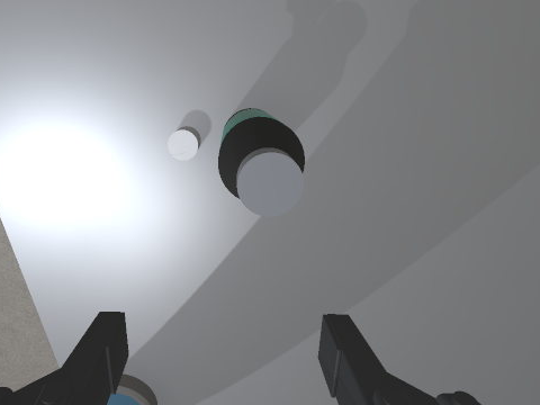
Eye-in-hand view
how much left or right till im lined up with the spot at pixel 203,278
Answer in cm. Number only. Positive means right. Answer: -2.1
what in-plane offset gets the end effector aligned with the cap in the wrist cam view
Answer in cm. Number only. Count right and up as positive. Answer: [-3.3, 2.9]
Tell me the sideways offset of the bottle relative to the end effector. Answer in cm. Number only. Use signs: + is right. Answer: 1.8
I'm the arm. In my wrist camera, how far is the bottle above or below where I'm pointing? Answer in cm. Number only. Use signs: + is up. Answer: 4.0
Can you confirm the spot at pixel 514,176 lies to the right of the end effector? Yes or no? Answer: yes
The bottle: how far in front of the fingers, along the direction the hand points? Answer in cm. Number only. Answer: 6.1
